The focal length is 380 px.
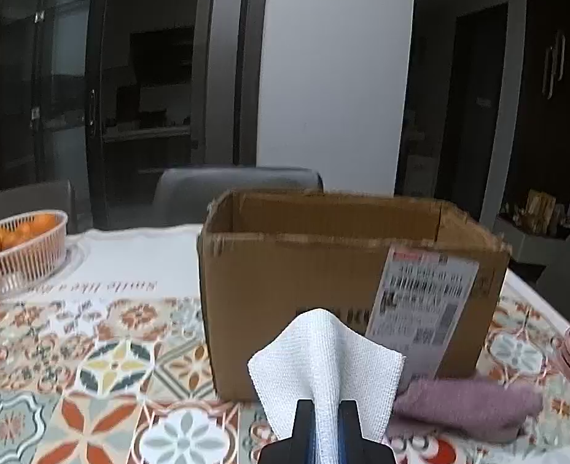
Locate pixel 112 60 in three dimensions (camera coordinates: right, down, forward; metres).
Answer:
(-1.693, -1.766, 3.188)

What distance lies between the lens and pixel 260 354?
0.142 meters

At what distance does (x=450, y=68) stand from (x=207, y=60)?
2.663m

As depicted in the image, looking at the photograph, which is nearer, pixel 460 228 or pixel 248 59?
pixel 460 228

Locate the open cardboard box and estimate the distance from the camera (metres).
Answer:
(348, 292), 0.260 metres

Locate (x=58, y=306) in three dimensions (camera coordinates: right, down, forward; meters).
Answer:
(-0.321, 0.085, 0.456)

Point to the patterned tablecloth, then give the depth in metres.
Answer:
(24, 383), 0.305 metres

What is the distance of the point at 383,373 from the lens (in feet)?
0.429

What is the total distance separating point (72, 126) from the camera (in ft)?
9.554

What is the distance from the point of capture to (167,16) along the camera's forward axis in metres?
3.043

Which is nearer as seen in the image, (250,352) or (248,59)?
(250,352)

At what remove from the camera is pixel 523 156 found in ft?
7.369

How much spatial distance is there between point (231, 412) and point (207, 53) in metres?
1.647

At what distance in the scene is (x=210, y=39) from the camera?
5.030ft

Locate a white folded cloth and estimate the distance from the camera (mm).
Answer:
(325,359), 129 mm

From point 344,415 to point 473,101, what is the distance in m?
3.380

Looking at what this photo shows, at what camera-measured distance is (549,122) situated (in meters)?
2.142

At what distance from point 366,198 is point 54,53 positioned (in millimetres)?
3391

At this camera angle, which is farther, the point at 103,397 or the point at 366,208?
the point at 366,208

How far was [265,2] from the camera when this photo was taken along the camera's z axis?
131.6cm
